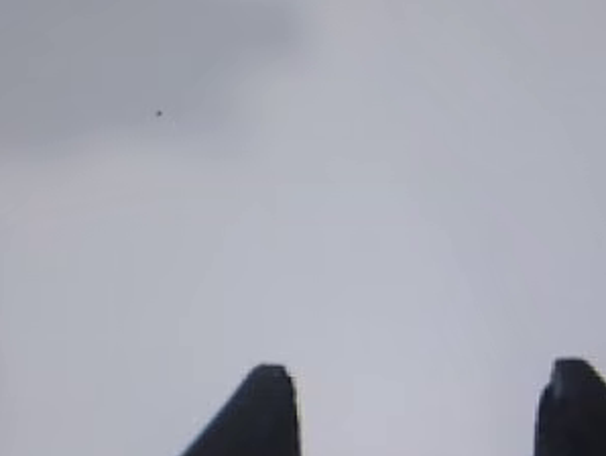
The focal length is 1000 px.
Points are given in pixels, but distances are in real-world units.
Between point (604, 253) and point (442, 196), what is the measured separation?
0.065m

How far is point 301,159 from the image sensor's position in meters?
0.341

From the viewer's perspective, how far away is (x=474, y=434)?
0.353 meters

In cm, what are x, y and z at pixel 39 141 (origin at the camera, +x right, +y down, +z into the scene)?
(-8.4, -2.8, 33.3)

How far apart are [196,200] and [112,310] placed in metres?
0.045

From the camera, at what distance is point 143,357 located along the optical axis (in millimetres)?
341

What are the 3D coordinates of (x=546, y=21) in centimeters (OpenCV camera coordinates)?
(8.7, -7.4, 34.7)

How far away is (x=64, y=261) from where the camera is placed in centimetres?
33.6

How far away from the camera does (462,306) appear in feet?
1.148

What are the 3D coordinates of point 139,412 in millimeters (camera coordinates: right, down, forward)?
(-53, 60, 342)

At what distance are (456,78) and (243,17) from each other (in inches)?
3.00

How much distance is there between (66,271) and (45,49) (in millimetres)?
72

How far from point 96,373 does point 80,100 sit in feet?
0.292

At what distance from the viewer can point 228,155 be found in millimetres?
339

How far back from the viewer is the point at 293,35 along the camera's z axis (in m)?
0.339

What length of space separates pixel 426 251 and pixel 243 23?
0.100 m

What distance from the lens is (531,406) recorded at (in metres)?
0.354

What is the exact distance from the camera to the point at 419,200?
1.135 ft
